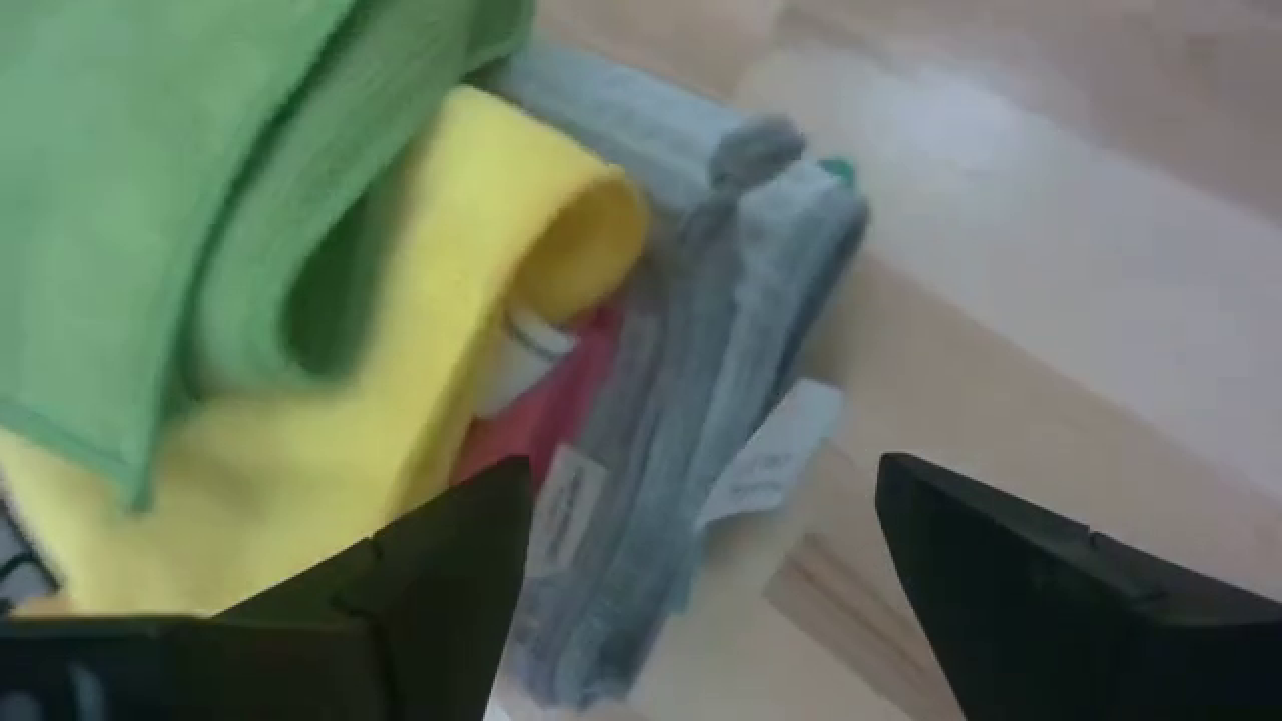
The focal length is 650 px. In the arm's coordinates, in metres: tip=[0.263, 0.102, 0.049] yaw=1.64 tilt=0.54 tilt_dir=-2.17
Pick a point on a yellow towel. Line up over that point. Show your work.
Yellow towel: at (291, 471)
Where the gripper would land: (736, 457)
Offset right in the image ≈ -0.064 m
Offset up in the image ≈ -0.001 m
Image right, in the arm's axes = (cos(yaw), sin(yaw)) = (cos(1.64), sin(1.64)) = (-0.069, 0.998)
Image up, in the arm's axes = (-sin(yaw), cos(yaw)) = (-0.998, -0.069)
Move = offset right · image right + offset up · image up = -0.064 · (-0.069, 0.998) + (-0.001) · (-0.998, -0.069) = (0.005, -0.064) m
New position = tip + move = (0.263, 0.102) + (0.005, -0.064) = (0.268, 0.038) m
Length of the move = √(0.005² + (-0.064)²) = 0.064 m
Lined up before the move (within 0.02 m)? 0.064 ≥ 0.02, so no
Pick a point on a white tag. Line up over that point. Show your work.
White tag: at (758, 479)
Where the gripper would land: (736, 457)
Offset right in the image ≈ -0.003 m
Offset up in the image ≈ -0.010 m
Image right, in the arm's axes = (cos(yaw), sin(yaw)) = (cos(1.64), sin(1.64)) = (-0.069, 0.998)
Image up, in the arm's axes = (-sin(yaw), cos(yaw)) = (-0.998, -0.069)
Move = offset right · image right + offset up · image up = -0.003 · (-0.069, 0.998) + (-0.010) · (-0.998, -0.069) = (0.010, -0.002) m
New position = tip + move = (0.263, 0.102) + (0.010, -0.002) = (0.273, 0.100) m
Length of the move = √(0.010² + (-0.002)²) = 0.010 m
Lined up before the move (within 0.02 m)? 0.010 < 0.02, so yes
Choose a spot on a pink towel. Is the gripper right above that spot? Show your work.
Pink towel: at (535, 423)
Where the gripper would land: (736, 457)
Offset right in the image ≈ -0.030 m
Offset up in the image ≈ 0.007 m
Image right, in the arm's axes = (cos(yaw), sin(yaw)) = (cos(1.64), sin(1.64)) = (-0.069, 0.998)
Image up, in the arm's axes = (-sin(yaw), cos(yaw)) = (-0.998, -0.069)
Move = offset right · image right + offset up · image up = -0.030 · (-0.069, 0.998) + 0.007 · (-0.998, -0.069) = (-0.005, -0.030) m
New position = tip + move = (0.263, 0.102) + (-0.005, -0.030) = (0.258, 0.072) m
Length of the move = √((-0.005)² + (-0.030)²) = 0.030 m
Lined up (within 0.02 m)? 0.030 ≥ 0.02, so no
